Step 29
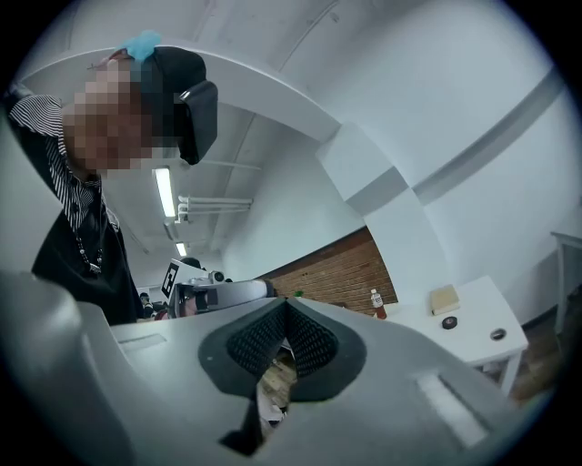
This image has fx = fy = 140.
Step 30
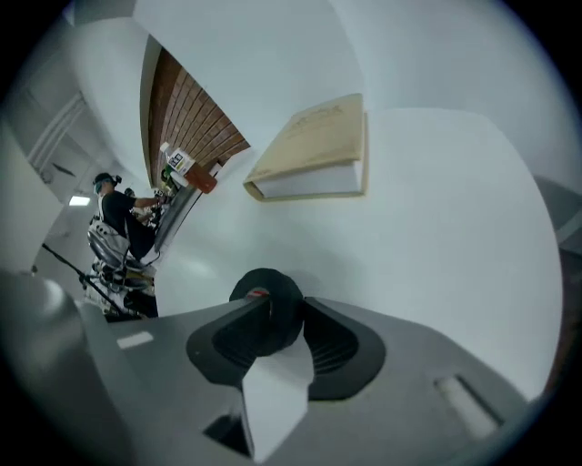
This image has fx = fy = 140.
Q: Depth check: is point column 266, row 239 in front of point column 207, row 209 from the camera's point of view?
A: Yes.
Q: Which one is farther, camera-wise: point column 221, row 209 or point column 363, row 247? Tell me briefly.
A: Point column 221, row 209 is more distant.
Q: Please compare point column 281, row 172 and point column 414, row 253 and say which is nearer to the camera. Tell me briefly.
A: Going with point column 414, row 253.
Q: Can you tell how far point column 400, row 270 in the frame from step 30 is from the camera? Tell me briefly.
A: Approximately 0.079 m.
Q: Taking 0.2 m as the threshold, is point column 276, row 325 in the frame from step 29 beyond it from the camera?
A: No.
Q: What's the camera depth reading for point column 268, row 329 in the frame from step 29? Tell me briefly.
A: I'd say 0.079 m.
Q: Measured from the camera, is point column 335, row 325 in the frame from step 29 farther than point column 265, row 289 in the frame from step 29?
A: No.
